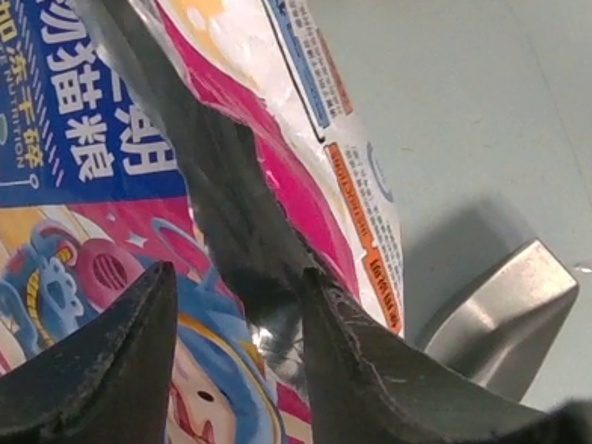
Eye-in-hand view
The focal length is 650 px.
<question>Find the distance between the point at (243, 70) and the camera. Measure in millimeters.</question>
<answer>Depth: 142 millimeters.</answer>
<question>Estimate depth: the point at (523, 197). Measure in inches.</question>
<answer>18.9 inches from the camera.</answer>
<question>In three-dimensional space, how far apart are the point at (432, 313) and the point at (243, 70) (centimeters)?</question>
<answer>The distance is about 35.3 centimeters.</answer>
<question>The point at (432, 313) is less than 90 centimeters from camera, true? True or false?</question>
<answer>true</answer>
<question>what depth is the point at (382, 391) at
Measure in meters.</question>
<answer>It's roughly 0.080 meters from the lens.</answer>
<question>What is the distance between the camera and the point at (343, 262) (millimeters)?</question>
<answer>155 millimeters.</answer>
